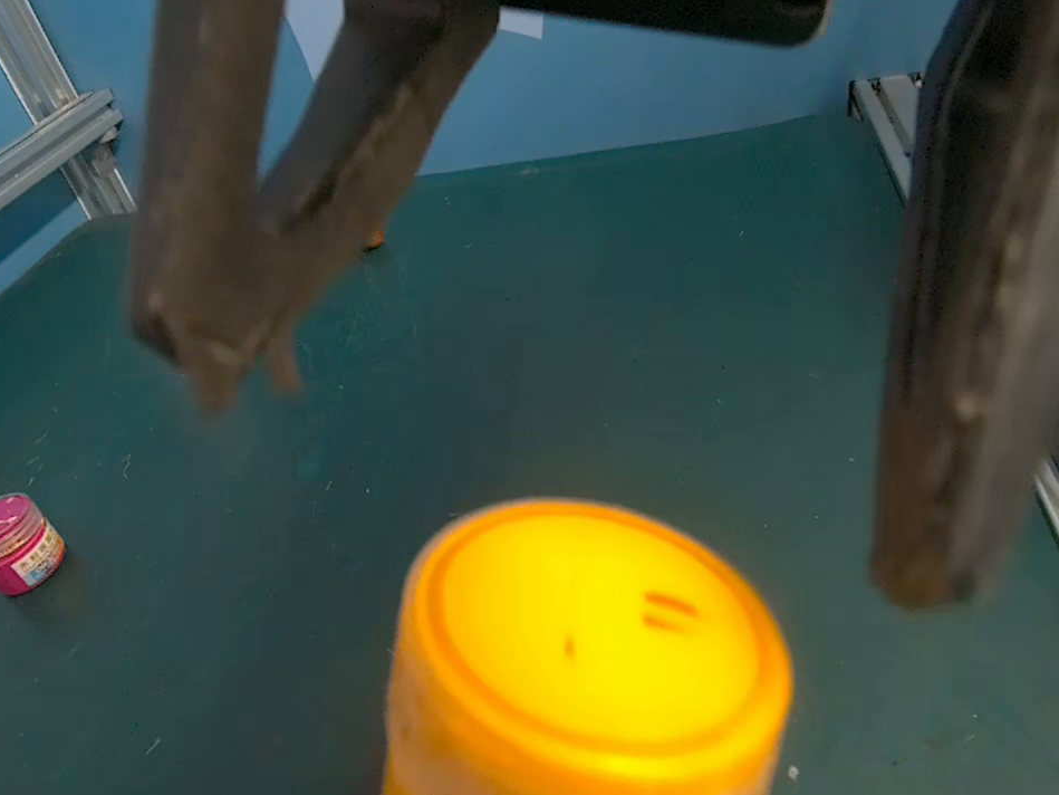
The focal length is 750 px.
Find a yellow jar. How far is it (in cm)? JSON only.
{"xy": [589, 697], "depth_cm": 5.8}
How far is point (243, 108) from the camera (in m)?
0.073
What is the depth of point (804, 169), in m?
0.515
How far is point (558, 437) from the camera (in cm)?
36.4
